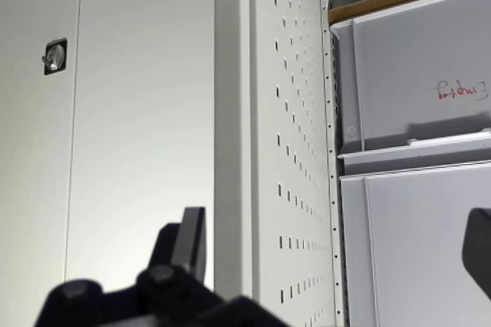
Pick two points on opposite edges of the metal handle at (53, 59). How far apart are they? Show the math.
Real span ≈ 9.6 cm
Endpoints: (53, 72), (55, 39)
Apparent span = √((55 - 53)² + (72 - 39)²) = 33 px
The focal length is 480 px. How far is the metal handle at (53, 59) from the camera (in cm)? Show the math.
Depth = focal length · real span / apparent span = 480 · 9.6 / 33 = 139.6 cm
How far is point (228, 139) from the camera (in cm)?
26.0
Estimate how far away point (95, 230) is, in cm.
114.7
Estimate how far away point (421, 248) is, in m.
0.81
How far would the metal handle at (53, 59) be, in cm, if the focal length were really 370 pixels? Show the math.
Depth = focal length · real span / apparent span = 370 · 9.6 / 33 = 107.6 cm
